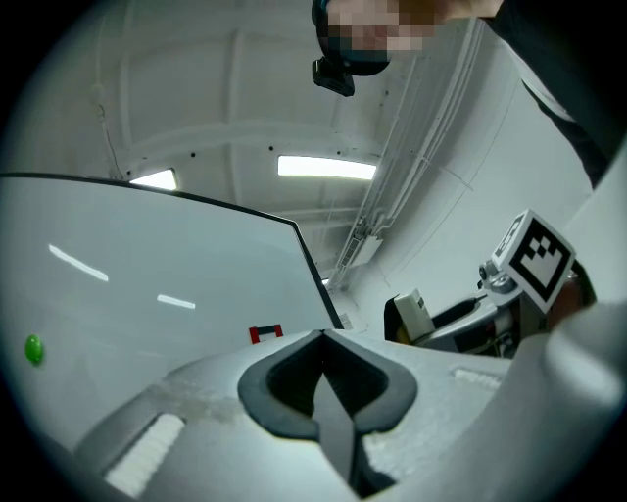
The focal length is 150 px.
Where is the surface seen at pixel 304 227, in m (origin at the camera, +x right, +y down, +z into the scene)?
(-0.266, -0.477, 2.649)

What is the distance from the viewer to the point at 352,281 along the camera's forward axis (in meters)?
4.678

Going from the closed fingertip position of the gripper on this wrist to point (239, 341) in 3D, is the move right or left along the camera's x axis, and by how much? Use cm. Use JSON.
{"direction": "left", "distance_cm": 10.9}

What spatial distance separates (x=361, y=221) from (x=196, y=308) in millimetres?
2818

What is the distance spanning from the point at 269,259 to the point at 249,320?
135mm

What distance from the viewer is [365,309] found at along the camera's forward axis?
13.885 ft

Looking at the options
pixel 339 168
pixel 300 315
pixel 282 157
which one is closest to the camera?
pixel 300 315

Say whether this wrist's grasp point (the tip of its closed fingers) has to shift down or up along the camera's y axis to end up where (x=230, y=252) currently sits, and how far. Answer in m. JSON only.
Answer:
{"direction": "up", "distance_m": 0.057}

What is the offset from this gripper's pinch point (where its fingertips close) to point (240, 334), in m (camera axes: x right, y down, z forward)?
(-0.110, 0.052, 0.056)

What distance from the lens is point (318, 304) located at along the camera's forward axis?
28.5 cm

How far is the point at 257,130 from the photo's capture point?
4.960 ft

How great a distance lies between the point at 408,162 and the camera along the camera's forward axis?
204.2 centimetres

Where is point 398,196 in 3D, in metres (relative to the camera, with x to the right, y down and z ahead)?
(1.277, -0.930, 2.135)

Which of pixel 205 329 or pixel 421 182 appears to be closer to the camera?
pixel 205 329

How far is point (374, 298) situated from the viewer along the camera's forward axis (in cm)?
385.9

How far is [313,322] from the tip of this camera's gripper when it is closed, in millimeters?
155

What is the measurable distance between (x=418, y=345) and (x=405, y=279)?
3329 mm

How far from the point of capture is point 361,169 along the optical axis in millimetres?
1574

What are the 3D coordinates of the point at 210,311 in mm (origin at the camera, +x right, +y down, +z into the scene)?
(-142, 75, 162)

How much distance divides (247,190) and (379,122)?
8.045ft

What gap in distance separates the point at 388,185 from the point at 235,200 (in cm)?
265.2

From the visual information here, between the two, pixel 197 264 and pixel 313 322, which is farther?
pixel 313 322

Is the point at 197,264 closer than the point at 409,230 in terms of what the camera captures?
Yes

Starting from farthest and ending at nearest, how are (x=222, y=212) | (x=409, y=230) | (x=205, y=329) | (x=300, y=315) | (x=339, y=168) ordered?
(x=409, y=230) > (x=339, y=168) > (x=222, y=212) > (x=300, y=315) > (x=205, y=329)

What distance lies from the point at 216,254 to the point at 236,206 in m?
0.180

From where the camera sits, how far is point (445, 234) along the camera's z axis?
2.024 metres

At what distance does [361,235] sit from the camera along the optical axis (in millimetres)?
2952
